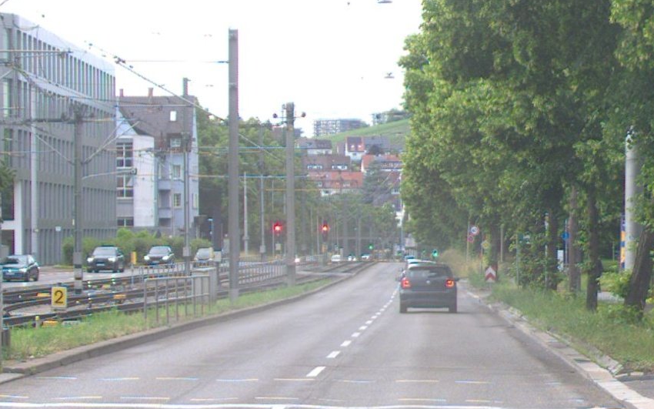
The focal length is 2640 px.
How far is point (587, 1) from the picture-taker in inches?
1465

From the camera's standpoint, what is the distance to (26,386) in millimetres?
28774

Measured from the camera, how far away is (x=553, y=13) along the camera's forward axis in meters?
38.9

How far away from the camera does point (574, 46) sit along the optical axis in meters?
41.7

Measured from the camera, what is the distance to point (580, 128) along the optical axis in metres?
58.8
